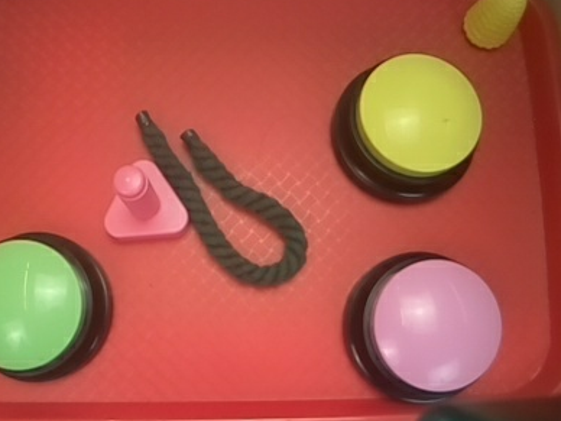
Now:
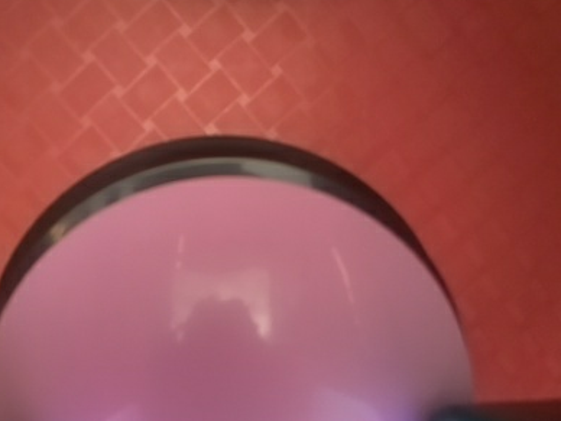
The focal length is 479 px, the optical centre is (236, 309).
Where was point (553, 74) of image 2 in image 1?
[509, 220]
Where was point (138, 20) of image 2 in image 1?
[378, 220]
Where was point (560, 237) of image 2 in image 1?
[522, 273]
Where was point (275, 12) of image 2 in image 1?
[418, 213]
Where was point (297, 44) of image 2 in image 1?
[426, 222]
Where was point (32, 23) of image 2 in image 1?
[346, 223]
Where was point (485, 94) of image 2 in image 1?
[487, 230]
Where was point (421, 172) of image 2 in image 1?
[470, 257]
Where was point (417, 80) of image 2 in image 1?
[464, 228]
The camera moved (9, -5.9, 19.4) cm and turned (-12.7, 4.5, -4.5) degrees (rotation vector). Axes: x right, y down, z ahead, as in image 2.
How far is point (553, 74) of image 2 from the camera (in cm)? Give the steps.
Match in image 1: (509, 220)
Lens distortion: too large to triangulate
Depth: about 9.3 cm
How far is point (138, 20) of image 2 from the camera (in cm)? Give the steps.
Match in image 1: (378, 220)
Lens distortion: too large to triangulate
Depth: about 8.7 cm
